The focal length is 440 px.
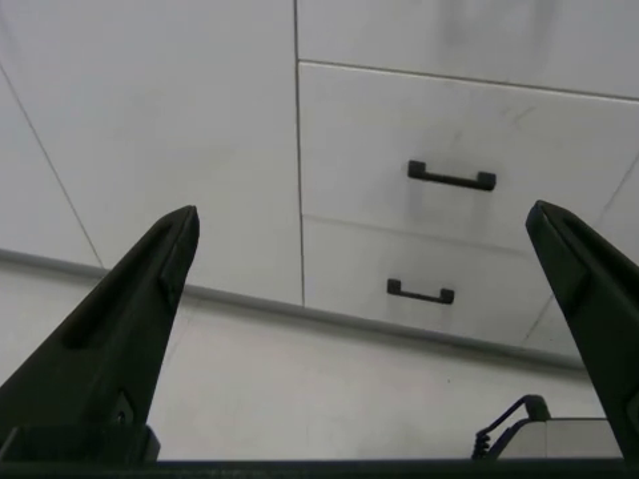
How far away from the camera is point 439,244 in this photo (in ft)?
1.953

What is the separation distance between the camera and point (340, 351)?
81.1 cm

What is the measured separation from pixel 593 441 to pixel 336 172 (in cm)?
42.7

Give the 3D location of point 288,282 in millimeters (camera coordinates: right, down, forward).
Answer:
(-48, 72, 720)

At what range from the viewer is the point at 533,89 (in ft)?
1.435

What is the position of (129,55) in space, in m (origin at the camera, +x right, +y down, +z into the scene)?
(-0.218, -0.213, 0.522)

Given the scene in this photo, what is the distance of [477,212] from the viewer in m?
0.548

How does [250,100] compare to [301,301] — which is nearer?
[250,100]

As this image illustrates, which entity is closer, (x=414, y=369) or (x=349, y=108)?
(x=349, y=108)

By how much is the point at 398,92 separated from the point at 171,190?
1.169 ft

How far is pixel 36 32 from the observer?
1.745ft

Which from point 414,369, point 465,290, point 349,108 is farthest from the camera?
point 414,369

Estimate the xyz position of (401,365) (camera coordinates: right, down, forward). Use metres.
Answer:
(0.151, 0.230, 0.792)

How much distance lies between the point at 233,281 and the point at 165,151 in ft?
0.816

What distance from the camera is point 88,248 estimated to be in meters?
0.788

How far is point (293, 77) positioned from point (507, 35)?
221 millimetres

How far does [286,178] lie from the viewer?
58.2 centimetres

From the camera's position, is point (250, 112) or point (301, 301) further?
point (301, 301)

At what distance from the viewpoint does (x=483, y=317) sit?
67.7 centimetres

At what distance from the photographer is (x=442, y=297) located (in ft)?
2.129

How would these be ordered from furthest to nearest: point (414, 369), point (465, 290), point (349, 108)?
1. point (414, 369)
2. point (465, 290)
3. point (349, 108)

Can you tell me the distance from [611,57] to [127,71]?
0.519 meters

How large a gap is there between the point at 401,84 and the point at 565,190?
0.229 meters
